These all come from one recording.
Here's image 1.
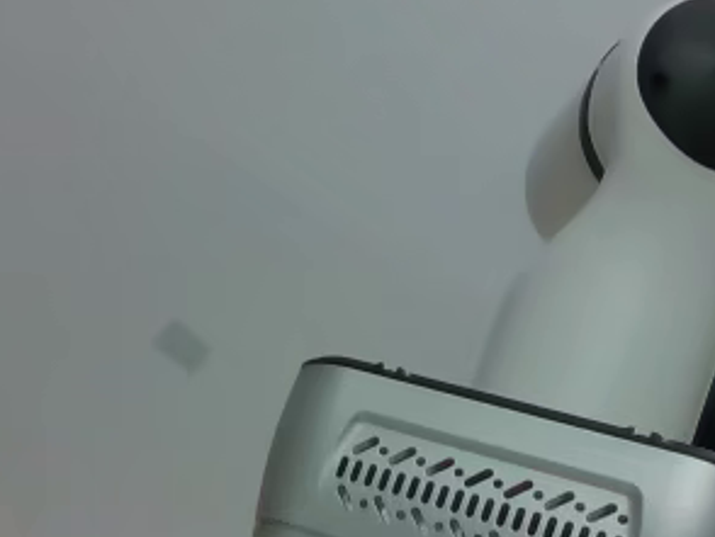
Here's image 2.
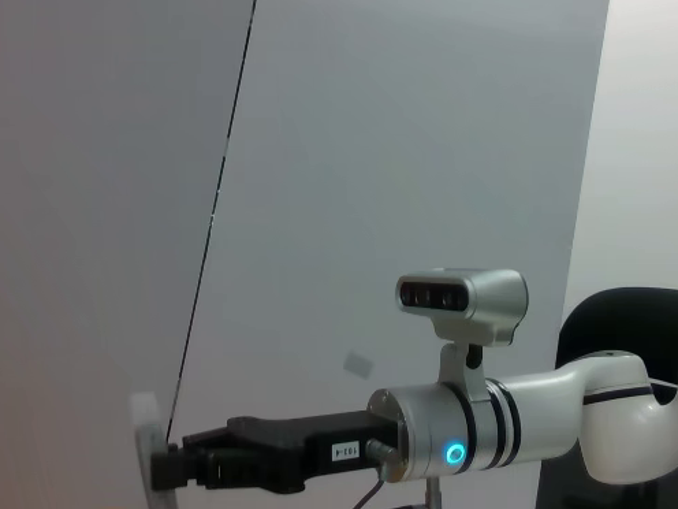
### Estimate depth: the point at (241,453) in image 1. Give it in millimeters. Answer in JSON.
{"result_mm": 856}

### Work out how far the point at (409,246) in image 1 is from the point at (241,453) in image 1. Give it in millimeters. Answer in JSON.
{"result_mm": 154}

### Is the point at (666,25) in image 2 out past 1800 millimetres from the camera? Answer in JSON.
{"result": true}

